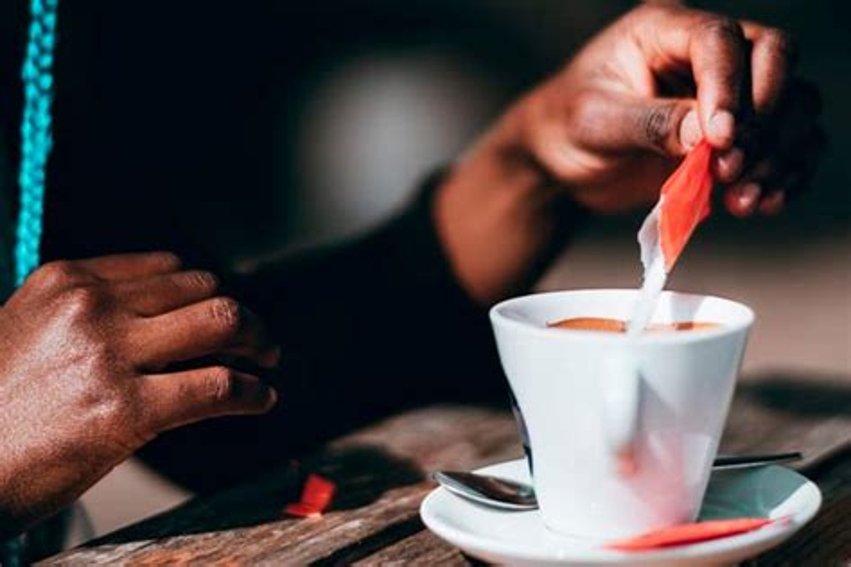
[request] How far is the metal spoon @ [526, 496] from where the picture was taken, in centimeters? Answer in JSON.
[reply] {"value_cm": 66.4}
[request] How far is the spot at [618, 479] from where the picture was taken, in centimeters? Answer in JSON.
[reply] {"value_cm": 61.6}
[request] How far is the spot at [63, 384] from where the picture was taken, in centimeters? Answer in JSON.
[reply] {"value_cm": 68.9}
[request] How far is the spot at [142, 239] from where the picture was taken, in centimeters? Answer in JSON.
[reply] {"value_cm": 99.4}
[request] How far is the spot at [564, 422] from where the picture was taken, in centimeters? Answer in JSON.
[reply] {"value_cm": 61.8}
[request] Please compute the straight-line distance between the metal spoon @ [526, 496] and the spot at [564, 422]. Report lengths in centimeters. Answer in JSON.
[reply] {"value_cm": 5.4}
